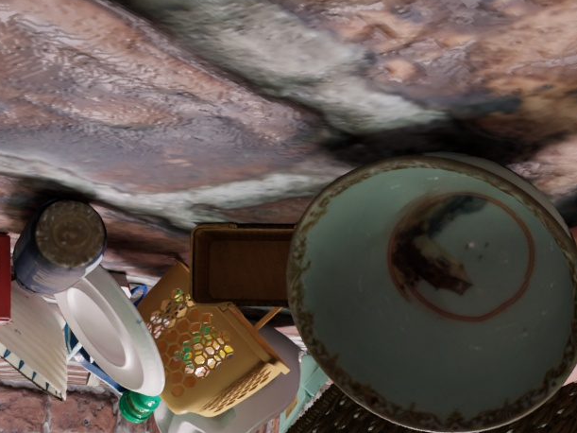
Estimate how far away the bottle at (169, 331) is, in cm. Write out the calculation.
Opposite edges: (121, 397), (239, 397)
Physical span parallel to the image plane: about 14.3 cm
Apparent span = 239 - 121 = 118 px
Focal length: about 870 px
Distance = focal length * physical span / apparent span = 870 * 14.3 / 118 = 105.4 cm
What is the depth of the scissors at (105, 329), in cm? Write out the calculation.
Opposite edges: (71, 288), (126, 365)
Physical span parallel to the image plane: about 10.5 cm
Apparent span = sqrt((126 - 71)^2 + (365 - 288)^2) = 95 px
Distance = focal length * physical span / apparent span = 870 * 10.5 / 95 = 96.2 cm
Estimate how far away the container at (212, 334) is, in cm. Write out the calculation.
Opposite edges: (180, 261), (219, 414)
Physical span parallel to the image plane: about 15.2 cm
Apparent span = sqrt((219 - 180)^2 + (414 - 261)^2) = 158 px
Distance = focal length * physical span / apparent span = 870 * 15.2 / 158 = 83.7 cm
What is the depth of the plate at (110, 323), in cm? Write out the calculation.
Opposite edges: (78, 280), (157, 395)
Physical span parallel to the image plane: about 12.1 cm
Apparent span = sqrt((157 - 78)^2 + (395 - 280)^2) = 140 px
Distance = focal length * physical span / apparent span = 870 * 12.1 / 140 = 75.2 cm
